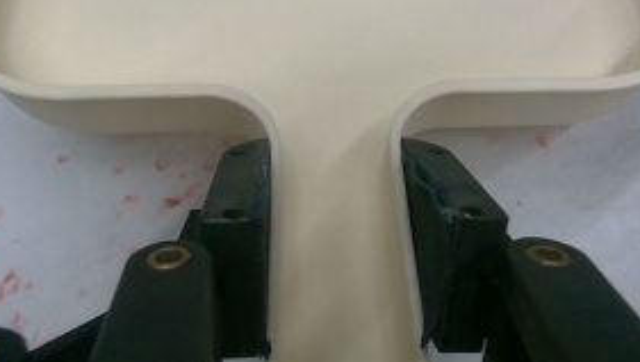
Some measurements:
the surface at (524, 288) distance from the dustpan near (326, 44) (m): 0.09
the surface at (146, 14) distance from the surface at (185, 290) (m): 0.11
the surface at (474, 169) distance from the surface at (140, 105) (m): 0.09
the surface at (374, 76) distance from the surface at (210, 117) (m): 0.05
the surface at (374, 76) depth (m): 0.13
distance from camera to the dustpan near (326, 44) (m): 0.14
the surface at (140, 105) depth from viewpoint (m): 0.10
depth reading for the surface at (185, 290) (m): 0.06
